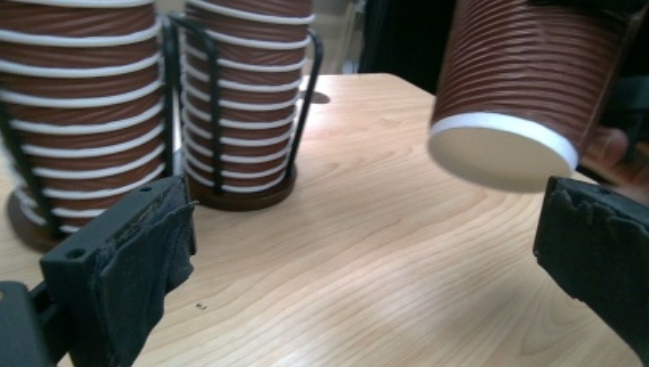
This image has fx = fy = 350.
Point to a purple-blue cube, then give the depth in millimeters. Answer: No purple-blue cube visible
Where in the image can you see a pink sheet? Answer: Not found
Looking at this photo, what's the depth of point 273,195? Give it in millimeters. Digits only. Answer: 281
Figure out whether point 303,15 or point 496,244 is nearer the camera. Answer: point 303,15
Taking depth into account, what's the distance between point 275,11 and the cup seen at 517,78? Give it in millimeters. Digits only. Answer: 143
